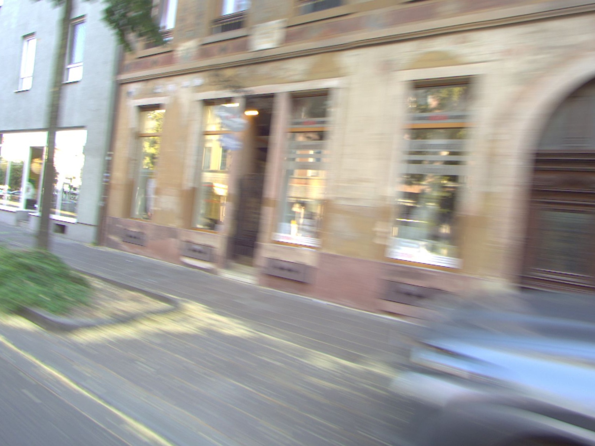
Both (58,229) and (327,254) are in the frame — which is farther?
(58,229)

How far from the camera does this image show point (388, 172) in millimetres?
6133

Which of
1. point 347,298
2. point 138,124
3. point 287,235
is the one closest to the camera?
point 347,298

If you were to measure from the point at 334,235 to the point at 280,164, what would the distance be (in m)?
1.89

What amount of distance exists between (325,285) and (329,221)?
1.12 m

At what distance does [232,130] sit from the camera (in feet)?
23.6

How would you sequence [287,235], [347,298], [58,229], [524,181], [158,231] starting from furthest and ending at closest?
[58,229] > [158,231] > [287,235] > [347,298] > [524,181]

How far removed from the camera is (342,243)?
255 inches

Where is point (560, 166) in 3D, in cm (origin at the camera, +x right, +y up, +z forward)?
(372, 77, 503)

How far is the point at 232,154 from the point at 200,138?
49.8 inches

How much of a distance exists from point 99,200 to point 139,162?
1.61m

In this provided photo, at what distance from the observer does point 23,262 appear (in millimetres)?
5238

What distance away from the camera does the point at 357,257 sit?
6.31 metres

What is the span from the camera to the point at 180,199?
8916mm

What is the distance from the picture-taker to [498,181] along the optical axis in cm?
521

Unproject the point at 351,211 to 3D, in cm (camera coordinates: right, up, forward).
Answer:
(95, 19, 644)

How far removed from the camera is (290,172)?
776cm

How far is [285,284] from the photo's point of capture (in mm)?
7045

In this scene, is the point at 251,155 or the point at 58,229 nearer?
the point at 251,155

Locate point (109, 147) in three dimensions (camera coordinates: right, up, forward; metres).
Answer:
(-5.29, 2.04, 10.65)

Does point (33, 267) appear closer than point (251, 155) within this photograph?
Yes

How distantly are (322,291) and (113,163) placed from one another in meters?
7.40

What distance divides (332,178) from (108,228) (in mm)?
7033
